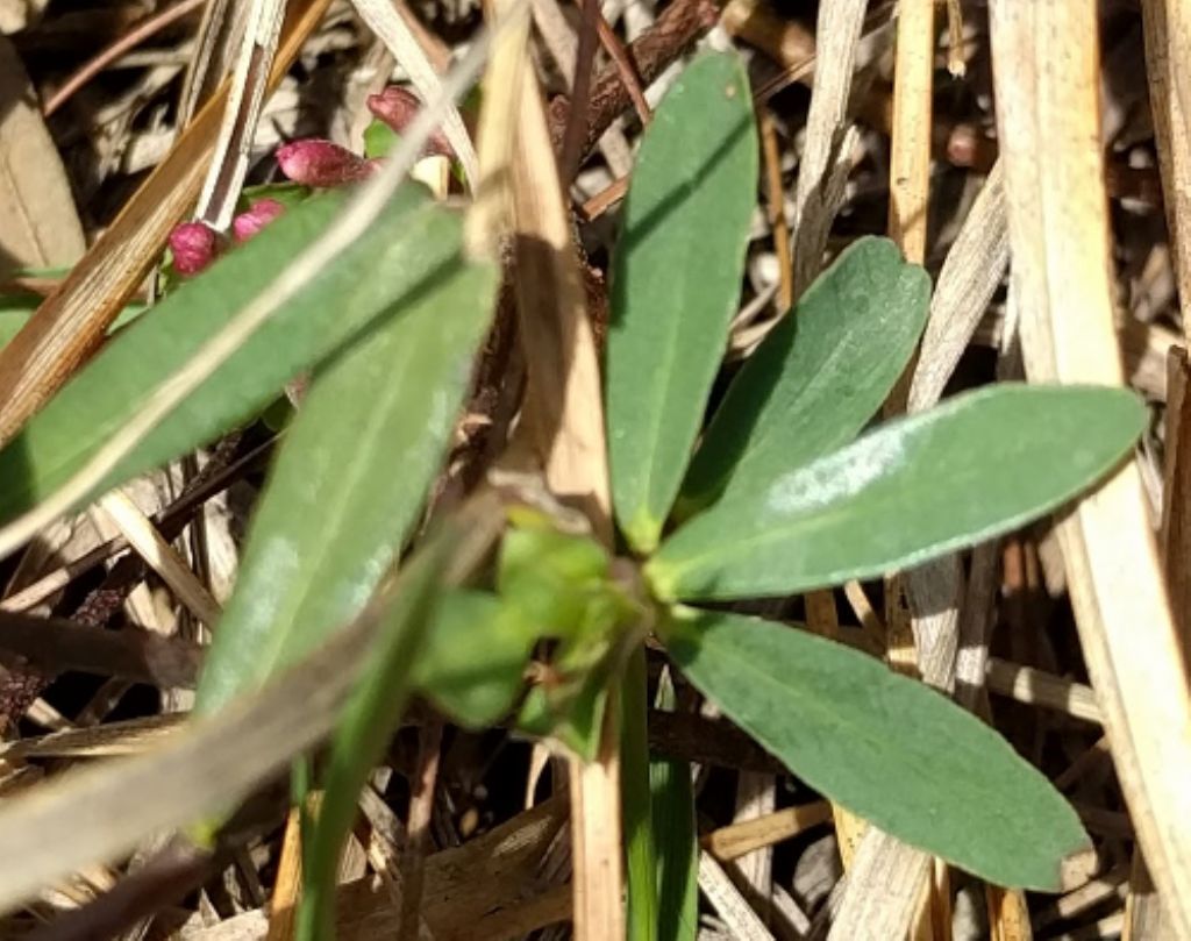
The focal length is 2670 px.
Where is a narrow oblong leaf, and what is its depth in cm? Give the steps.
Location: (678, 286)
Edge pixels: (635, 547), (717, 54)
Size in pixels = sqrt((717 - 635)^2 + (547 - 54)^2) = 500 px
True size ≈ 1.8 cm
Depth = focal length * true size / size in pixels = 2670 * 1.8 / 500 = 9.6 cm
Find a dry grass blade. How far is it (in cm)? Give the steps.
Location: (962, 291)
Edge pixels: (920, 410), (998, 162)
Size in pixels = sqrt((998 - 920)^2 + (410 - 162)^2) = 260 px
True size ≈ 1.1 cm
Depth = focal length * true size / size in pixels = 2670 * 1.1 / 260 = 11.3 cm
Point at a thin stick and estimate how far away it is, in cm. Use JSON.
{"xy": [777, 209], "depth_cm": 12.8}
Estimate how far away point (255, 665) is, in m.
0.09
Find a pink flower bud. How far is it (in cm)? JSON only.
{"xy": [321, 163], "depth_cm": 11.3}
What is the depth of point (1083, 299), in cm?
9.9
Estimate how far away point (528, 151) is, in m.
0.10
